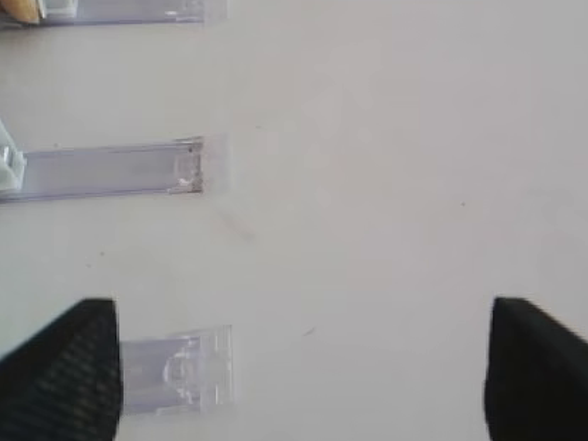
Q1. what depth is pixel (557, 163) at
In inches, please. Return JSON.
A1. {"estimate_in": 15.8}

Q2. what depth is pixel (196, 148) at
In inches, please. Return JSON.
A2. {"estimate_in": 16.2}

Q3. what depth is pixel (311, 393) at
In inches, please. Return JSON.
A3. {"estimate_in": 12.8}

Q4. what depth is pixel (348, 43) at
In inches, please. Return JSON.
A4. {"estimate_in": 18.2}

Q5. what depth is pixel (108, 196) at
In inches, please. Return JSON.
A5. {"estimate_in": 15.4}

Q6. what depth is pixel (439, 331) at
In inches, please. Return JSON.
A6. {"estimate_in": 13.5}

